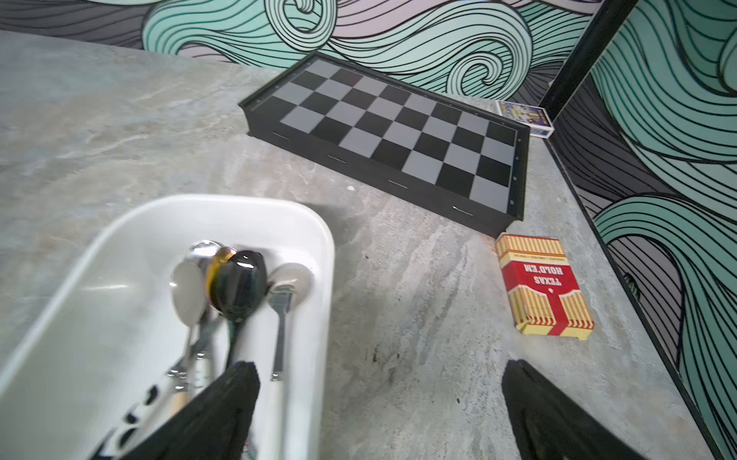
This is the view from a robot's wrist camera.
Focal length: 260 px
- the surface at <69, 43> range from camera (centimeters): 40.5
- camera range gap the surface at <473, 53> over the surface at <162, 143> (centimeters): 14.4
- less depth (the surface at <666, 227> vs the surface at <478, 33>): surface at <666, 227>
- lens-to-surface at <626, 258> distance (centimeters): 36.3
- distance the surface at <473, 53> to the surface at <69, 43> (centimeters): 66.0
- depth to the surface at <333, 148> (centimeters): 30.9
